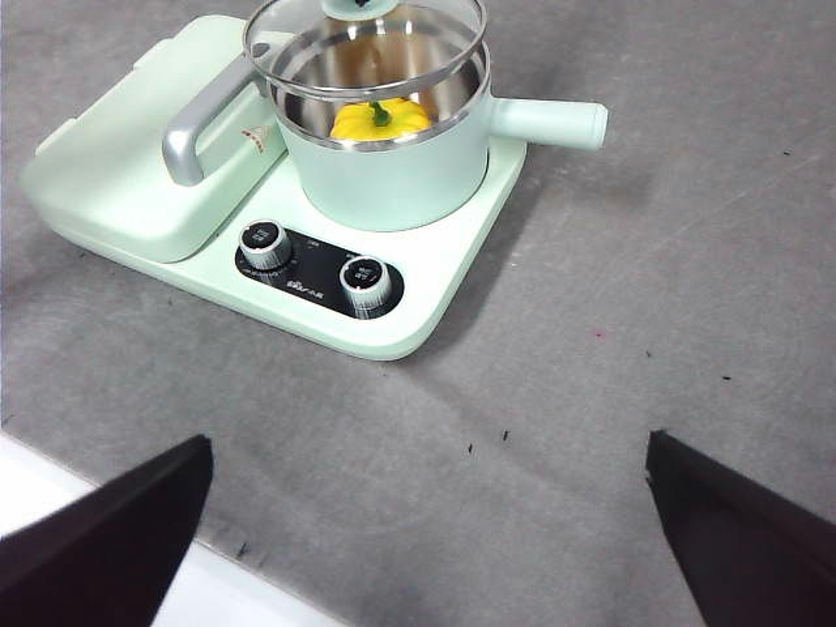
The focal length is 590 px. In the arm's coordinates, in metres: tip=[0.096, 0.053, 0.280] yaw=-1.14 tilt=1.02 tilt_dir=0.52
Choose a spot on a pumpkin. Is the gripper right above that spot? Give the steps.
Pumpkin: pixel (380, 120)
Spot straight below the gripper: below the picture
Offset right in the picture ≈ -0.051 m
Offset up in the picture ≈ 0.295 m
Picture right, in the arm's axes = (cos(yaw), sin(yaw)) = (cos(-1.14), sin(-1.14)) = (0.418, -0.909)
Picture up, in the arm's axes = (-sin(yaw), cos(yaw)) = (0.909, 0.418)
Move = offset right × picture right + offset up × picture up = -0.051 × (0.418, -0.909) + 0.295 × (0.909, 0.418) = (0.247, 0.170) m
Goal = tip + move = (0.096, 0.053) + (0.247, 0.170) = (0.343, 0.223) m
Length of the move = √(0.247² + 0.170²) = 0.300 m
Lined up (within 0.02 m)? 0.300 ≥ 0.02, so no
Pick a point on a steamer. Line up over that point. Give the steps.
Steamer: pixel (385, 157)
Spot straight below the gripper: below the picture
Offset right in the picture ≈ -0.047 m
Offset up in the picture ≈ 0.260 m
Picture right, in the arm's axes = (cos(yaw), sin(yaw)) = (cos(-1.14), sin(-1.14)) = (0.418, -0.909)
Picture up, in the arm's axes = (-sin(yaw), cos(yaw)) = (0.909, 0.418)
Move = offset right × picture right + offset up × picture up = -0.047 × (0.418, -0.909) + 0.260 × (0.909, 0.418) = (0.217, 0.151) m
Goal = tip + move = (0.096, 0.053) + (0.217, 0.151) = (0.313, 0.204) m
Length of the move = √(0.217² + 0.151²) = 0.264 m
Lined up to begin with (within 0.02 m)? 0.264 ≥ 0.02, so no
